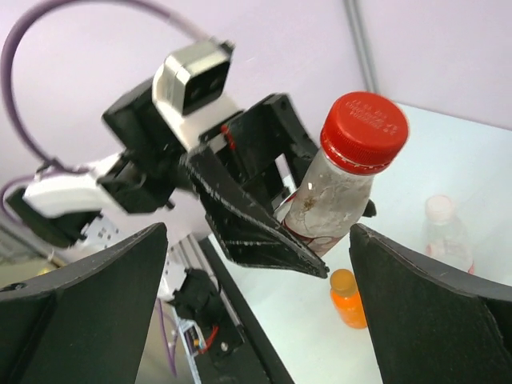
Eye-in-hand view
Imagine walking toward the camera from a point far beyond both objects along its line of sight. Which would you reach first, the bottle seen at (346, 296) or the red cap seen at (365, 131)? the bottle
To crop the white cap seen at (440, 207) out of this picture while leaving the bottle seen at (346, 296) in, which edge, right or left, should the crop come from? right
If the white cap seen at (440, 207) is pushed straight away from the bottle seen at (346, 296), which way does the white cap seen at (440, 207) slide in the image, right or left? right
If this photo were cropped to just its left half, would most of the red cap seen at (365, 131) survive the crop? no
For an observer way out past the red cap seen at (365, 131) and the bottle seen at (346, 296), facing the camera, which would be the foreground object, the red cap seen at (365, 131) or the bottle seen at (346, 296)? the bottle
